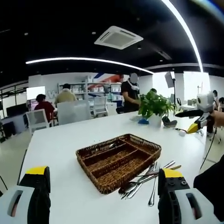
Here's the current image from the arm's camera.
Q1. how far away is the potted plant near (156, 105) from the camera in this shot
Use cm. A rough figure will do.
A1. Around 79 centimeters.

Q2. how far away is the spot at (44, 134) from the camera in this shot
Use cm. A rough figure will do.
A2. Around 73 centimeters.

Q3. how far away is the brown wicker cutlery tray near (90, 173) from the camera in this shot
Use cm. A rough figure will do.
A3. Around 28 centimeters.

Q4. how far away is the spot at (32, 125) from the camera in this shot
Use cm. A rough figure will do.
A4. Around 145 centimeters.

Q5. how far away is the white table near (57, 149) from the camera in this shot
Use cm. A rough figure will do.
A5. Around 50 centimeters.

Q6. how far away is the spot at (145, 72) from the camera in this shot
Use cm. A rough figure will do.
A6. Around 519 centimeters.

